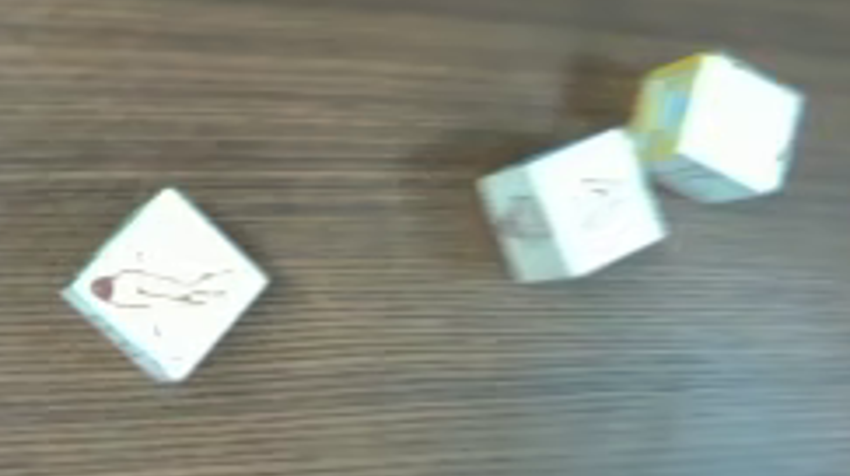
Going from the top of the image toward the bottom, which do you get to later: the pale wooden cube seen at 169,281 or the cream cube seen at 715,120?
the pale wooden cube

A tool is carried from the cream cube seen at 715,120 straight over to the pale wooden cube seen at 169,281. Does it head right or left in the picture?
left

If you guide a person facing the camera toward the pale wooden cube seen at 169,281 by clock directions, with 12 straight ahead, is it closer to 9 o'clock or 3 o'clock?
3 o'clock

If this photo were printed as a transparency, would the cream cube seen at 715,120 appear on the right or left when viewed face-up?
right

